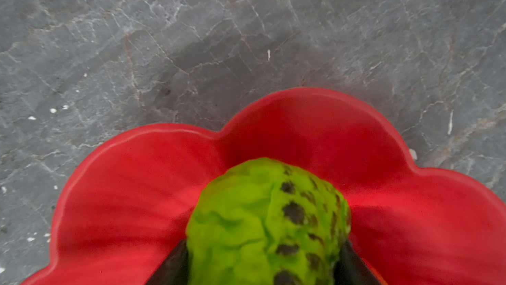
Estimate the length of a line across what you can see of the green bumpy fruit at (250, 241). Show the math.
Real span ≈ 5.7 cm
Endpoints: (187, 241), (344, 241)
Apparent span = 344 − 187 = 157 px
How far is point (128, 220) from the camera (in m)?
0.116
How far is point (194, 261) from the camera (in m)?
0.076
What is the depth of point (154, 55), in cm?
14.3
